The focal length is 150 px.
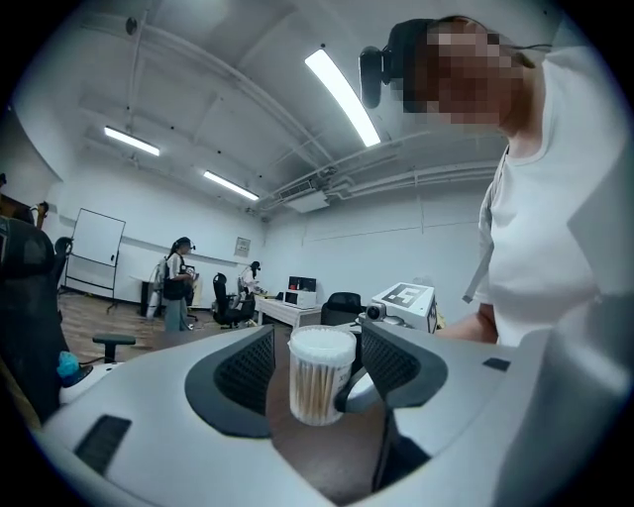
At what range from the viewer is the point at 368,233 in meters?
2.844

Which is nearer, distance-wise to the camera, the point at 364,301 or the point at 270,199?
the point at 364,301

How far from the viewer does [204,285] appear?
11.177 ft

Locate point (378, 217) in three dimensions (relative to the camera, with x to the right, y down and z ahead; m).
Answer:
(1.151, -0.659, 2.778)

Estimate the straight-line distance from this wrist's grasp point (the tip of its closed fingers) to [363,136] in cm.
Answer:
206.2

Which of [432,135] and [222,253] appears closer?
[432,135]

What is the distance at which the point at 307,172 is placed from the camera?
10.494ft

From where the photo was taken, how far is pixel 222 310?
2.070 meters

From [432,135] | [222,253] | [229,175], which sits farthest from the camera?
[222,253]

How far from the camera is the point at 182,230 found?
2994 millimetres

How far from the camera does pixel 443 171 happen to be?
66.38 inches

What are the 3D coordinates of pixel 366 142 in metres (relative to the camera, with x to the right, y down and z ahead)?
(0.572, -1.355, 1.578)

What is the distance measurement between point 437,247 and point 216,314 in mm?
3738

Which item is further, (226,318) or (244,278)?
(244,278)

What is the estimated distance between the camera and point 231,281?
4018 mm

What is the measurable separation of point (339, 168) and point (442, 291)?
114.87 inches

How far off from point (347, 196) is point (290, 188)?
1215 millimetres

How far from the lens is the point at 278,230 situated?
4.611 m

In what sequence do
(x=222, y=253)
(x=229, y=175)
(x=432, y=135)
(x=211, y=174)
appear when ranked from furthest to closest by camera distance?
(x=222, y=253), (x=229, y=175), (x=211, y=174), (x=432, y=135)

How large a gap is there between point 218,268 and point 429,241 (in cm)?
496.7

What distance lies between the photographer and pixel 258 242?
15.746ft

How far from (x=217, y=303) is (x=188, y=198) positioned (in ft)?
9.857

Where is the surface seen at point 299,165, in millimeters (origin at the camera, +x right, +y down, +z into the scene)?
(-441, -1859, 2992)

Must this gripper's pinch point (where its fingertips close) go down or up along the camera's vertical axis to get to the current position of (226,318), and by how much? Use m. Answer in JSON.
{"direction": "down", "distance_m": 1.027}

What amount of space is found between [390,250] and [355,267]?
74.6 cm

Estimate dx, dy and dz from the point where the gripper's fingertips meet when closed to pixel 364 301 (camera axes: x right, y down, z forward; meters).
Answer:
(0.789, 0.861, 2.462)

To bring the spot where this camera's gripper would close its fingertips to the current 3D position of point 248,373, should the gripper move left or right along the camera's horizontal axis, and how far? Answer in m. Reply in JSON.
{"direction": "left", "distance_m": 0.044}
